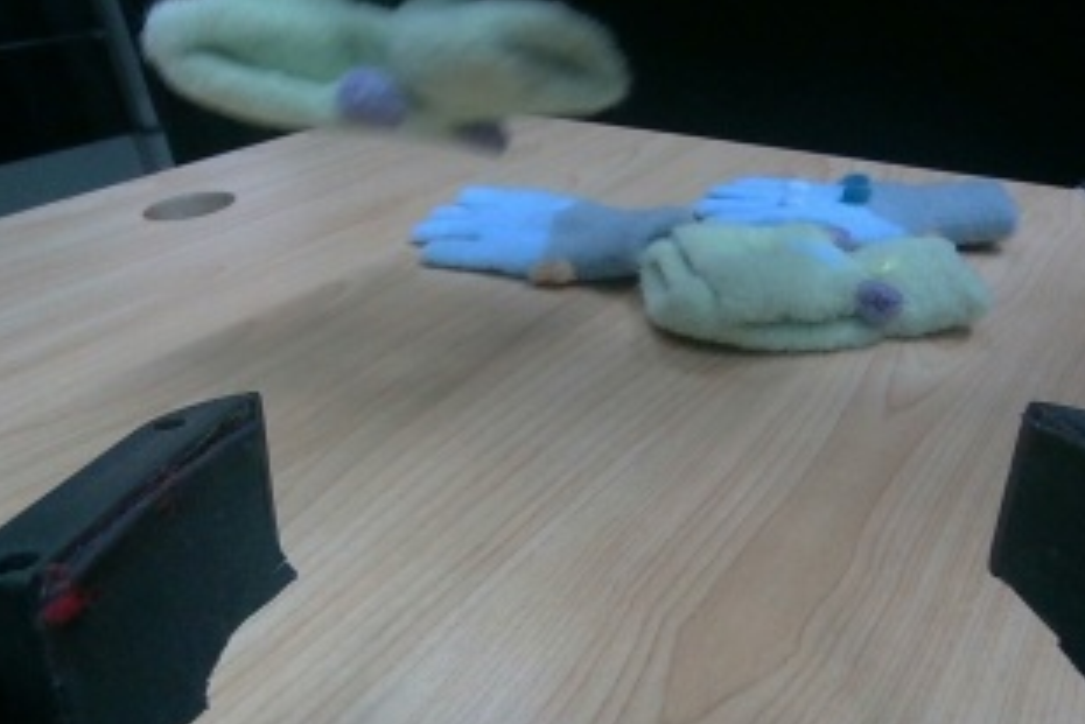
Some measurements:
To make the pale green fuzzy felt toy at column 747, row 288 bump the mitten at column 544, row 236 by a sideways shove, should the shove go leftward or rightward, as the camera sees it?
leftward
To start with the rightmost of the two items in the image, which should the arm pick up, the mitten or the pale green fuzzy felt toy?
the pale green fuzzy felt toy
